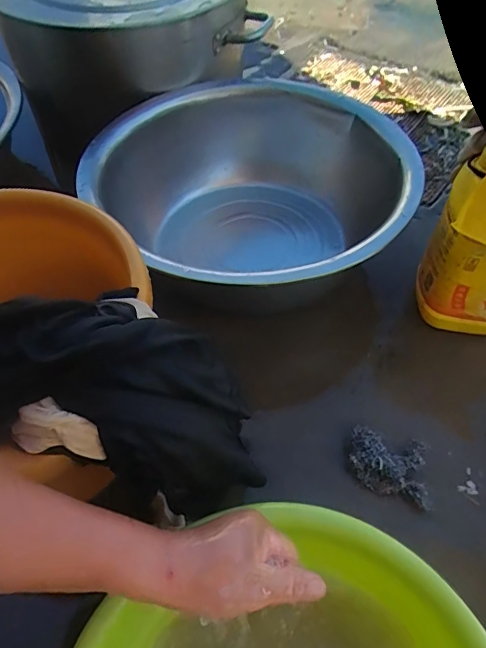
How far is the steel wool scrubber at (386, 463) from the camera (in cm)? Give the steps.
Edges: (353, 427), (427, 510)
True size ≈ 14.2 cm
Size in pixels = √((427 - 353)² + (510 - 427)²) = 111 px
Focal length ≈ 470 px
Depth = focal length · true size / size in pixels = 470 · 14.2 / 111 = 60.1 cm
